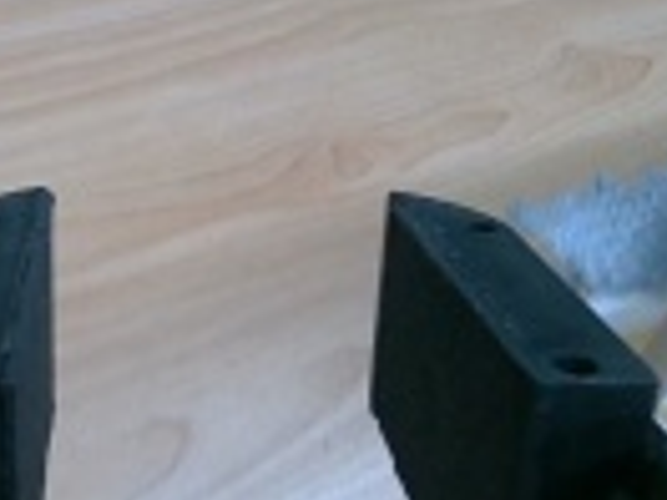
How far is the spot at pixel (285, 396) from where the picture was taken? Measure in mm. Leave out the unit.
=> 249
How far is the spot at pixel (270, 63) from where the picture was taken? Measure in mm. Leave out the unit.
=> 339
How far is the spot at pixel (305, 361) from where the picture was taken? Measure in mm. Leave out the unit.
=> 258
How far is the spot at pixel (452, 184) from where the picture was taken? Measure in mm. Leave out the unit.
=> 317
How far is the spot at pixel (295, 219) from where the picture was taken? Measure in mm. Leave out the unit.
=> 292
How far is the spot at pixel (7, 154) from where the picture was taken? Measure in mm. Leave out the unit.
=> 284
Distance between the spot at pixel (295, 219) and the spot at pixel (452, 184) please
Measure in mm. Leave out the unit.
=> 50
